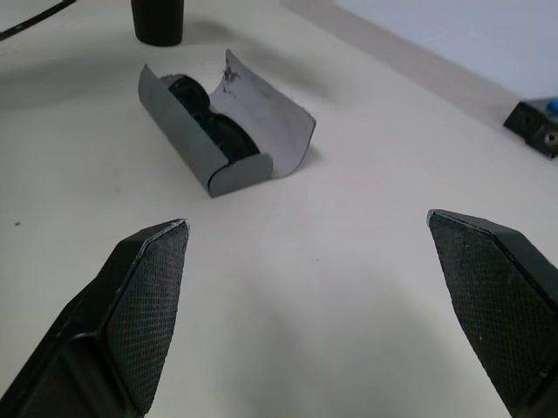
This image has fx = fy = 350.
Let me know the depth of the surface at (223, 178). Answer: 258 millimetres.
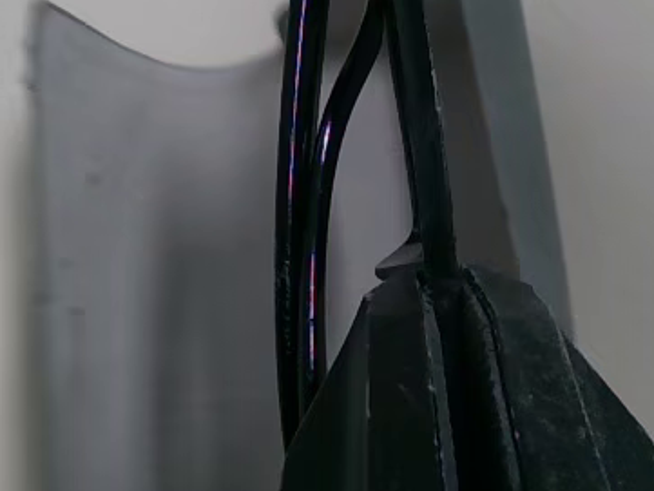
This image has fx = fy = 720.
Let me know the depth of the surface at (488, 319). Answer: 76 millimetres.
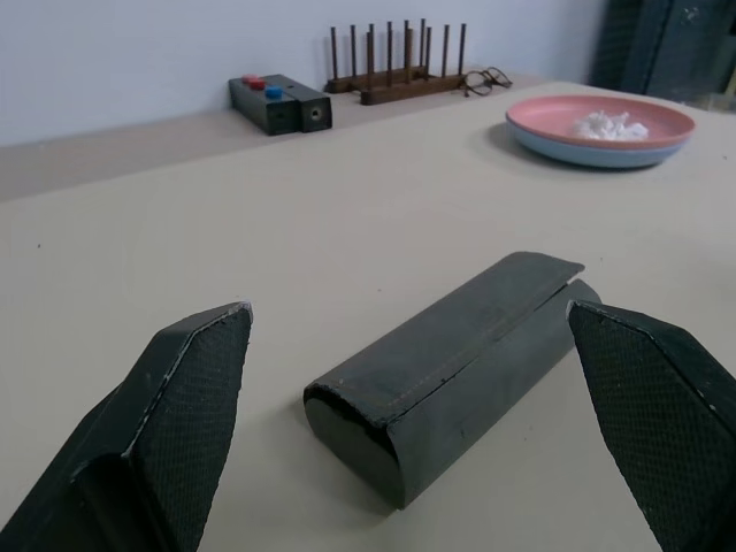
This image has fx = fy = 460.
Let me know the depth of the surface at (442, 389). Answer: 177 millimetres.
